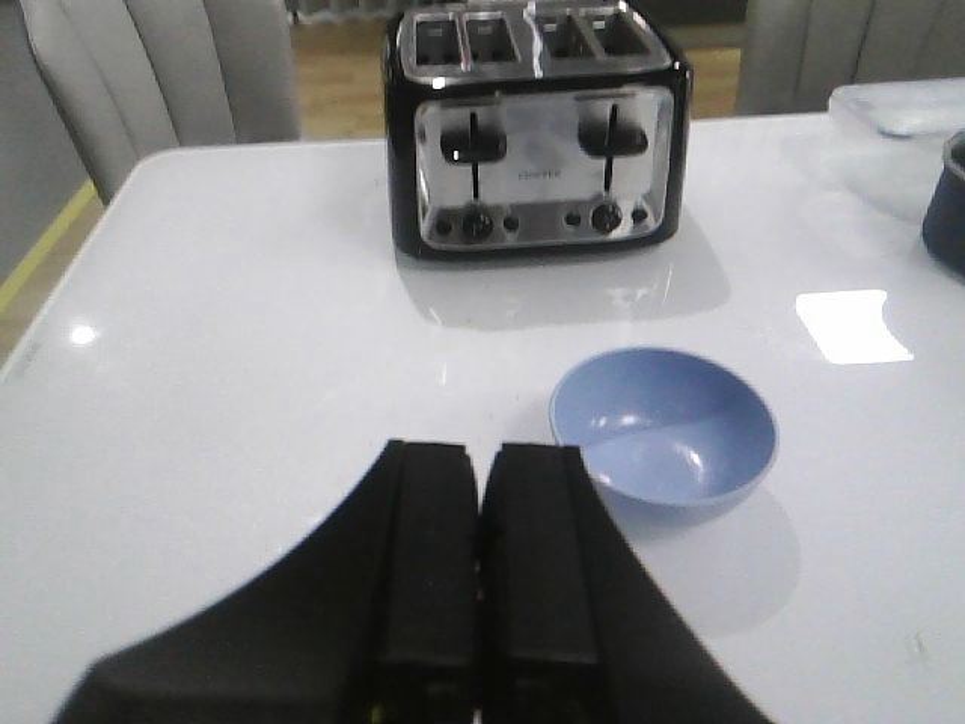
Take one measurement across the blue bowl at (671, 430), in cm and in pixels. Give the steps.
True size ≈ 13.2 cm
Edges: (555, 391), (770, 462)
Size in pixels = √((770 − 555)² + (462 − 391)²) = 226 px
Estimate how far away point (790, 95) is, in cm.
146.0
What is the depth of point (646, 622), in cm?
7.8
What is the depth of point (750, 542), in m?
0.441
